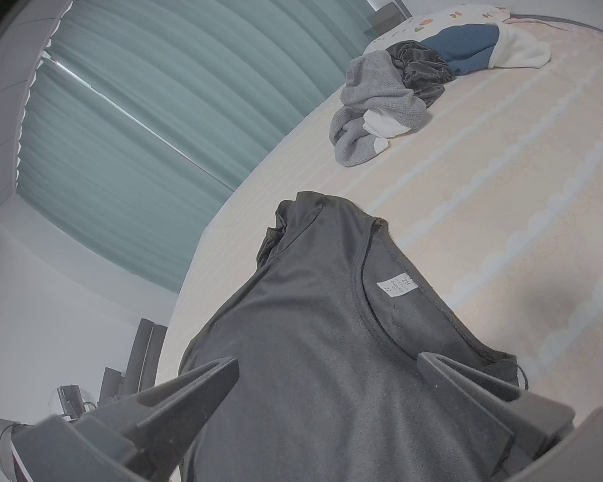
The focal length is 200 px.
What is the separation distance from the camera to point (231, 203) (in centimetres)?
113.3

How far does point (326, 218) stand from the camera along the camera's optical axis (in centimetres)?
29.4

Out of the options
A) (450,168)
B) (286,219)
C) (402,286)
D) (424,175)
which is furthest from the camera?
(286,219)

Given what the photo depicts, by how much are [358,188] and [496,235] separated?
0.202 meters

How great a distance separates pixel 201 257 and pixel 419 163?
1.005 meters

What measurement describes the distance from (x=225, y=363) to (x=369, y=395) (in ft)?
0.388

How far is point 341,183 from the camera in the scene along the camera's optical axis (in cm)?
33.3

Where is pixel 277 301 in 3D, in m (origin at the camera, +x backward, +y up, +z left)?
(-0.275, -0.087, 0.036)

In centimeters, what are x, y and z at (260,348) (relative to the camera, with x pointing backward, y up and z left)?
(-24.9, -14.7, 6.0)

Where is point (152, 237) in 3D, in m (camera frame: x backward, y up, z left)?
(-1.744, 0.069, 1.499)

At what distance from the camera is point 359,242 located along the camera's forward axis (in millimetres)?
222

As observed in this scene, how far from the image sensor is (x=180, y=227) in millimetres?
1733

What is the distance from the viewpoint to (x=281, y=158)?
80.9 centimetres

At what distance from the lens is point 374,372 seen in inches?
5.14

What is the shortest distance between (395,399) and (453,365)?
8.0 centimetres

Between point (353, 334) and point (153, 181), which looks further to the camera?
point (153, 181)

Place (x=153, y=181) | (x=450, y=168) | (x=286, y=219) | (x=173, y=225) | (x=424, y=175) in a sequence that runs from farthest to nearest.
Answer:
(x=173, y=225), (x=153, y=181), (x=286, y=219), (x=424, y=175), (x=450, y=168)

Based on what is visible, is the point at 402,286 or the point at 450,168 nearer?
the point at 402,286

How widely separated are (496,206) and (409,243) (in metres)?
0.092

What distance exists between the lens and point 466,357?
90mm

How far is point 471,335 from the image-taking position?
9.9cm

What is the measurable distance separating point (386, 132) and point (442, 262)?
0.838ft

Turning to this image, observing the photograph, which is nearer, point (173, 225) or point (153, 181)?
point (153, 181)
